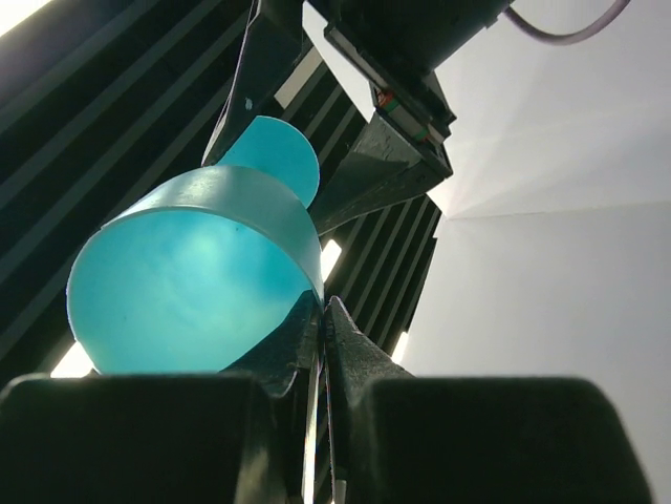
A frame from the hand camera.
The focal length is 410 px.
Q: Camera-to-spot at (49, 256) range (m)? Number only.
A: 1.49
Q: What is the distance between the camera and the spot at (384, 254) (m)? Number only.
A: 2.70
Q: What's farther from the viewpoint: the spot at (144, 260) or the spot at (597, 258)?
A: spot at (597, 258)
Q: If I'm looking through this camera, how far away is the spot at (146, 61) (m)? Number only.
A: 1.67
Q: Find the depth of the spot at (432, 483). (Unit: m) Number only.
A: 0.03
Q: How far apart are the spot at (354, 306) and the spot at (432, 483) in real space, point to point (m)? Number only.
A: 2.48
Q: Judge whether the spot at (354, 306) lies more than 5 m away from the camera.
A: nope
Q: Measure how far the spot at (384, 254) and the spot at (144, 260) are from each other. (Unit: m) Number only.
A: 2.58
